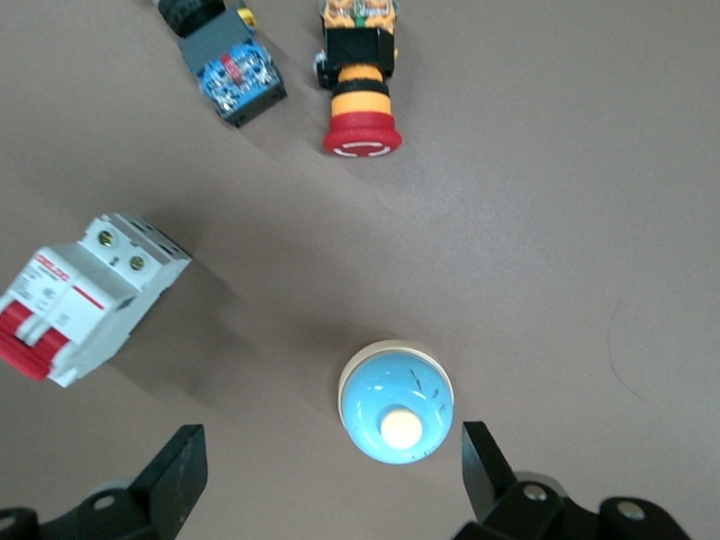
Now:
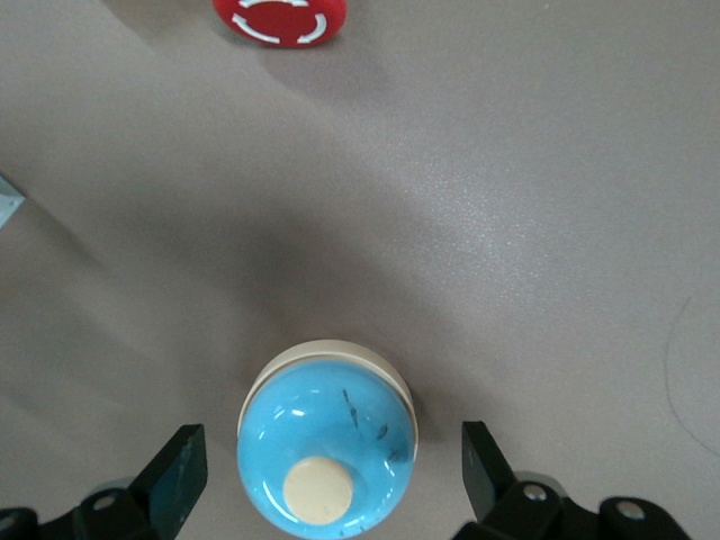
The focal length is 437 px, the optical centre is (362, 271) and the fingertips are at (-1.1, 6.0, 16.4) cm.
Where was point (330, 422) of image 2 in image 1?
[404, 389]
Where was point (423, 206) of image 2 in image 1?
[449, 251]
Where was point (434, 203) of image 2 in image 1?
[456, 249]
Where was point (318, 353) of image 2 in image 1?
[389, 348]
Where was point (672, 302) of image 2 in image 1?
[610, 303]
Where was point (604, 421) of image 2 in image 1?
[571, 382]
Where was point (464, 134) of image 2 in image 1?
[473, 205]
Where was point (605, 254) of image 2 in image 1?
[566, 275]
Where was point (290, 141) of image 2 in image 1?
[363, 214]
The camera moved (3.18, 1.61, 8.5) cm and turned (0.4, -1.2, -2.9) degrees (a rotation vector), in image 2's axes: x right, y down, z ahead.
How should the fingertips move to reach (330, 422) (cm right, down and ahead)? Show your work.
Same point in image 1: (404, 389)
Lens distortion: small
Without the rotation = (404, 389) rotated by (-0.4, 1.2, 2.9) degrees = (407, 395)
Parallax in x = 407 - 330 = 77 px
Pixels from centre = 407 - 362 = 45 px
Depth = (focal length * move right - pixels from centre * move ahead) / parallax = (437 * 3.18 - 45 * 8.5) / 77 = (1389.66 - 382.5) / 77 = 1007.16 / 77 = 13.1 cm
Right of the camera = (x - centre x) * depth / focal length = (330 - 362) * 13.1 / 437 = -1.0 cm
Down from the camera = (y - centre y) * depth / focal length = (422 - 271) * 13.1 / 437 = 4.5 cm
Offset = (right, down, depth) - fingertips = (-1.0, 4.5, 13.1) - (-1.1, 6.0, 16.4) = (0.1, -1.5, -3.3) cm
Would closing now pinch that exact spot? maybe
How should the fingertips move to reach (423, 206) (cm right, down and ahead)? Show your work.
Same point in image 1: (449, 251)
Lens distortion: small
Without the rotation = (449, 251) rotated by (-0.4, 1.2, 2.9) degrees = (459, 259)
Parallax in y = 259 - 206 = 53 px
Pixels from centre = 259 - 271 = -12 px
Depth = (focal length * move down - pixels from centre * move ahead) / parallax = (437 * 1.61 - (-12) * 8.5) / 53 = (703.57 - (-102)) / 53 = 805.57 / 53 = 15.2 cm
Right of the camera = (x - centre x) * depth / focal length = (423 - 362) * 15.2 / 437 = 2.1 cm
Down from the camera = (y - centre y) * depth / focal length = (206 - 271) * 15.2 / 437 = -2.3 cm
Offset = (right, down, depth) - fingertips = (2.1, -2.3, 15.2) - (-1.1, 6.0, 16.4) = (3.2, -8.3, -1.2) cm
Would closing now pinch that exact spot? no
